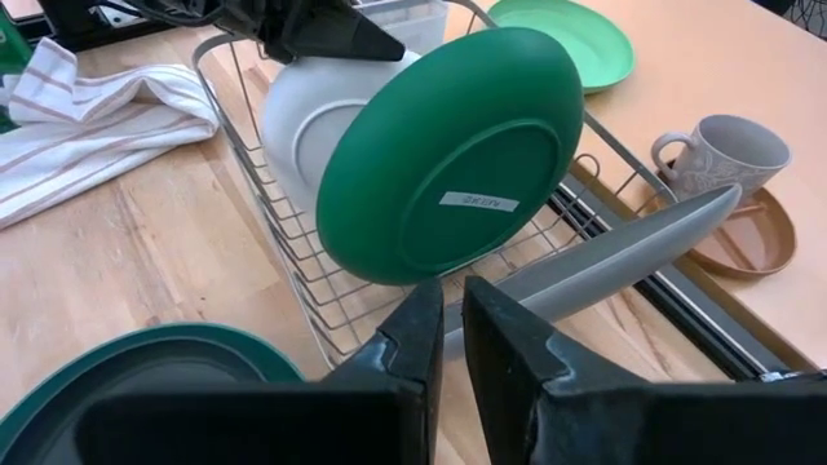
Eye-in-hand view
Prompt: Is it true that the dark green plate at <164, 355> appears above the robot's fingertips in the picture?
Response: No

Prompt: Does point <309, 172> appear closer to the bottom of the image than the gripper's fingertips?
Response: No

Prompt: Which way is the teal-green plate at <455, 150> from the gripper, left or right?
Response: Right

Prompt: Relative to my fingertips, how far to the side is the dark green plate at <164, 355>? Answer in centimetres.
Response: Left: 21.9 cm

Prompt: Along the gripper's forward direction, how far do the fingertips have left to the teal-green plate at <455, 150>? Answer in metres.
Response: ~0.178 m

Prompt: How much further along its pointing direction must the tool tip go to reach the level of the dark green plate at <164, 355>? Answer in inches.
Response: ~7.6 in

